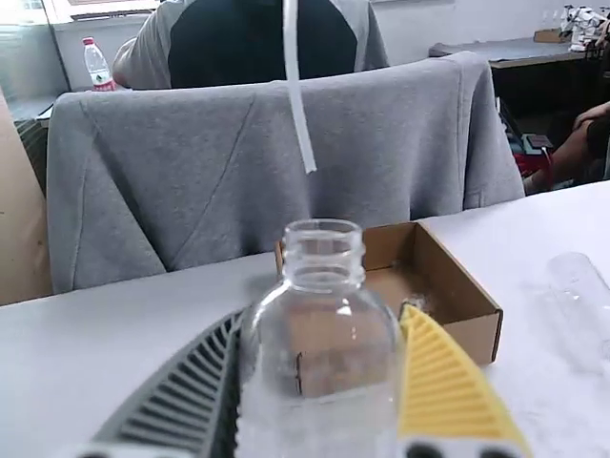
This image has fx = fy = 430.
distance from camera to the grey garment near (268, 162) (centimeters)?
about 46.6 cm

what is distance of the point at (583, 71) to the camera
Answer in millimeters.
about 1889 mm

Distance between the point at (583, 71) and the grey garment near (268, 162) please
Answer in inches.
about 78.8 in

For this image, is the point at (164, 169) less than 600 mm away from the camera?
yes

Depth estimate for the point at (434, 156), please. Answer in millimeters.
about 514 mm

